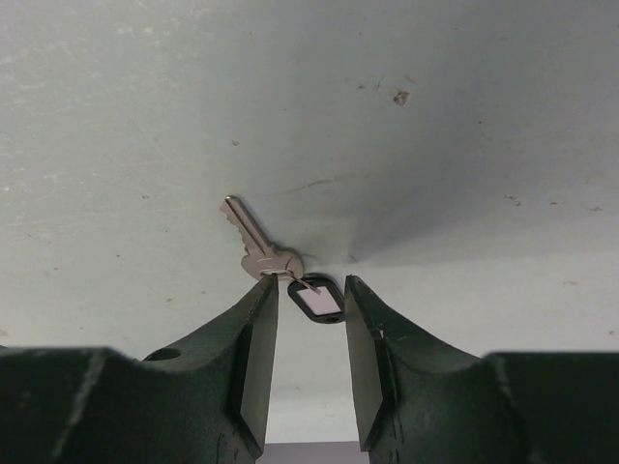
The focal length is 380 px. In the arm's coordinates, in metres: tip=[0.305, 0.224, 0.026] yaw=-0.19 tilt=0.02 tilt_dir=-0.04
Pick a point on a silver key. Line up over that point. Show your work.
Silver key: at (265, 258)
Spot straight below the gripper: (310, 257)
Offset right in the image ≈ -0.018 m
Offset up in the image ≈ 0.001 m
Image right, in the arm's axes = (cos(yaw), sin(yaw)) = (cos(-0.19), sin(-0.19)) = (0.982, -0.189)
Image up, in the arm's axes = (-sin(yaw), cos(yaw)) = (0.189, 0.982)
Move = offset right · image right + offset up · image up = -0.018 · (0.982, -0.189) + 0.001 · (0.189, 0.982) = (-0.017, 0.004) m
Goal = tip + move = (0.305, 0.224) + (-0.017, 0.004) = (0.288, 0.228) m
Length of the move = √((-0.017)² + 0.004²) = 0.017 m
Lined up before the move (within 0.02 m)? 0.017 < 0.02, so yes
